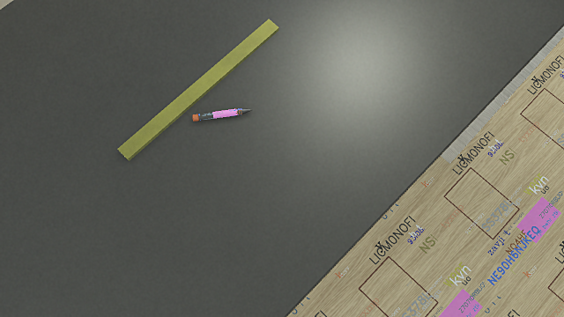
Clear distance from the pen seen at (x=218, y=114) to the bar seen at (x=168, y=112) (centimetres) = 1.3
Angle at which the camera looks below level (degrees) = 70
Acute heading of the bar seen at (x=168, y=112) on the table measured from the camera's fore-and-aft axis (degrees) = 41
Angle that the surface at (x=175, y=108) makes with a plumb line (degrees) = 89
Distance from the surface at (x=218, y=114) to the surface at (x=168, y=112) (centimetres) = 7.0
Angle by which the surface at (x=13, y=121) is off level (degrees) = 0
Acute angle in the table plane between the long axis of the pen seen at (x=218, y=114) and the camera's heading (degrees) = 78
